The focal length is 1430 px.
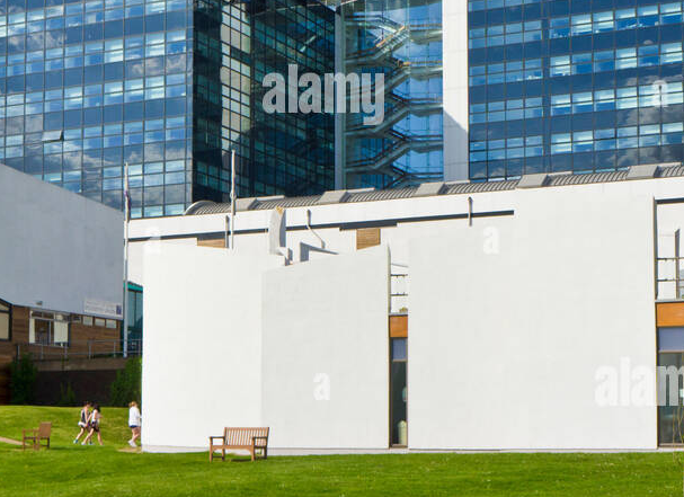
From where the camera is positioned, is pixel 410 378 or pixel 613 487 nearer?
pixel 613 487

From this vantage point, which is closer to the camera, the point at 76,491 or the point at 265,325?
the point at 76,491

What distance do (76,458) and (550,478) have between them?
1408cm

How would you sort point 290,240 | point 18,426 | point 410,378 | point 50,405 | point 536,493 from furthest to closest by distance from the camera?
1. point 290,240
2. point 50,405
3. point 18,426
4. point 410,378
5. point 536,493

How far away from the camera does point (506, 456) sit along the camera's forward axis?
33.1m

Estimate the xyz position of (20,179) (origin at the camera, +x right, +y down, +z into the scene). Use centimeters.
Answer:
(-1524, -326, 6743)

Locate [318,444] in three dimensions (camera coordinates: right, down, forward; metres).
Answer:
(-0.65, 5.32, 39.31)

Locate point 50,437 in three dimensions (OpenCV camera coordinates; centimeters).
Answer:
(-940, 607, 4633)

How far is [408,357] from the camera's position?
3817 cm

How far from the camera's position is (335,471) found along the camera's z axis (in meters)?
31.2

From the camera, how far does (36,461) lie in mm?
37253

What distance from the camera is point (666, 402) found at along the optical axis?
116ft

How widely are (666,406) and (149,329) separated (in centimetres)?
1634

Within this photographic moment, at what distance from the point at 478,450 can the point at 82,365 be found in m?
32.3

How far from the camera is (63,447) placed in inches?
1701

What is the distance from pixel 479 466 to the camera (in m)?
31.2

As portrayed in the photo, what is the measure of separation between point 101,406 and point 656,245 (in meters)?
33.2

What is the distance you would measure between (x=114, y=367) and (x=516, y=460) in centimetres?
3530

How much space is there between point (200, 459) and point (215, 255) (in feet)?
27.5

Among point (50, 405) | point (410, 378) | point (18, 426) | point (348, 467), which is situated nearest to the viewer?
point (348, 467)

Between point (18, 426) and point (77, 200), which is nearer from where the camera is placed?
point (18, 426)

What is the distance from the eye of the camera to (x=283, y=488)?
28261mm

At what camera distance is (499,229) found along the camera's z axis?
122 ft
